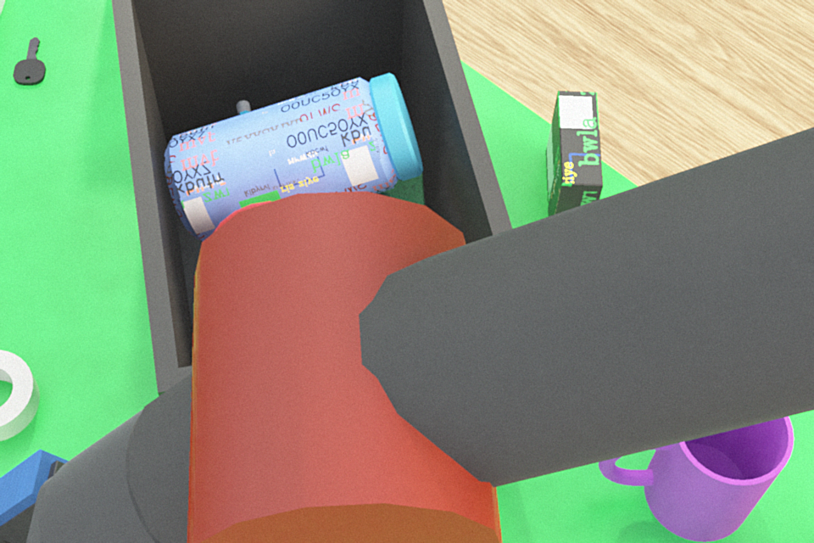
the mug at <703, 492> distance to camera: 69.5 cm
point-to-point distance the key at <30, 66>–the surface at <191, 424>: 61.2 cm
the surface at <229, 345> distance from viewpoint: 38.1 cm
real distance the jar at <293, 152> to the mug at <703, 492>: 30.5 cm
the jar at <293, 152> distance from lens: 70.8 cm
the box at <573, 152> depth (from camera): 82.1 cm
